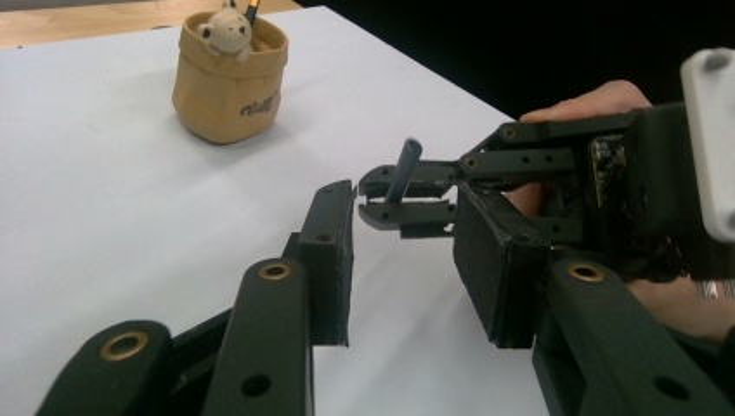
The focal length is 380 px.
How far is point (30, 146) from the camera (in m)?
0.246
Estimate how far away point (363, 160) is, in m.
0.344
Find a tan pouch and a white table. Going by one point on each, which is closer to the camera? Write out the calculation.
Tan pouch: pixel (227, 78), depth ≈ 26.2 cm
White table: pixel (104, 215), depth ≈ 22.8 cm
Compare the depths: 22.8 < 26.2
Closer: white table
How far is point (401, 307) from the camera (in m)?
0.248
